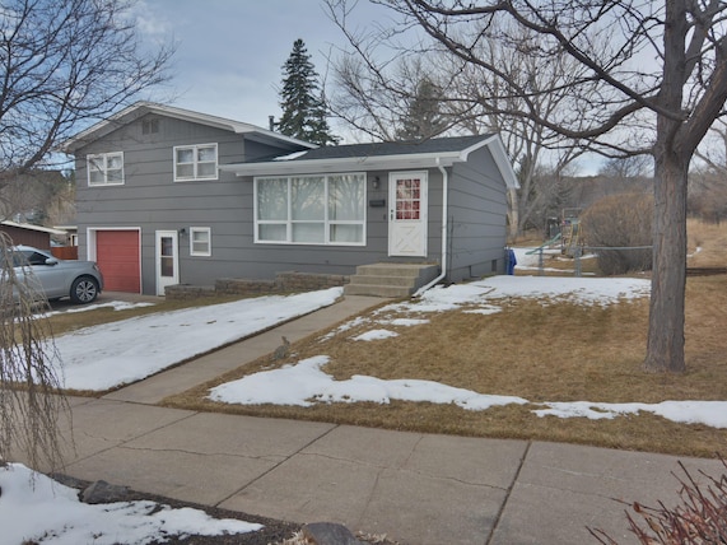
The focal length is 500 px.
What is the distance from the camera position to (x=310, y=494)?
294 cm

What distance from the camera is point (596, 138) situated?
539 cm

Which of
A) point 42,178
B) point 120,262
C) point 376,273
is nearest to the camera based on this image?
point 42,178

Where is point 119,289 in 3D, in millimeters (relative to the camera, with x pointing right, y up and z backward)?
(-8037, -563, -16429)

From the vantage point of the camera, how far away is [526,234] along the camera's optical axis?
135ft

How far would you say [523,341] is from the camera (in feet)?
21.4

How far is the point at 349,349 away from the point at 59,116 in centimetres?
450

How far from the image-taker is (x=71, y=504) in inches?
107

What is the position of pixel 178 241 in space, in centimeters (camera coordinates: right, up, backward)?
(-554, 94, -1501)

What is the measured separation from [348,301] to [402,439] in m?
6.17

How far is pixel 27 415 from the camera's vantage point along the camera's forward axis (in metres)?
2.71

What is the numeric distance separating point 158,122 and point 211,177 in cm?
266

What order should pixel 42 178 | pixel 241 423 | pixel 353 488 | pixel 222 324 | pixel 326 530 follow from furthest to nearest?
1. pixel 222 324
2. pixel 42 178
3. pixel 241 423
4. pixel 353 488
5. pixel 326 530

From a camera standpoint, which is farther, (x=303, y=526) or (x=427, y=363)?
(x=427, y=363)

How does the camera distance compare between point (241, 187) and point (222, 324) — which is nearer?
point (222, 324)

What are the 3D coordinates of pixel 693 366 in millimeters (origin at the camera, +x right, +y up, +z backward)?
(3362, -953, -5148)

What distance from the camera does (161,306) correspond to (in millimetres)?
12393

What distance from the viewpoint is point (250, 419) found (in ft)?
14.2

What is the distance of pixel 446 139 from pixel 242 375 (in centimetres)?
949

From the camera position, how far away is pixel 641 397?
4354 mm

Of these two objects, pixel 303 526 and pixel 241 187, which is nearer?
pixel 303 526

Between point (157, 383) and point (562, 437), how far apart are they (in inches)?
165

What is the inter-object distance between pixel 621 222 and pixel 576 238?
9.59 m
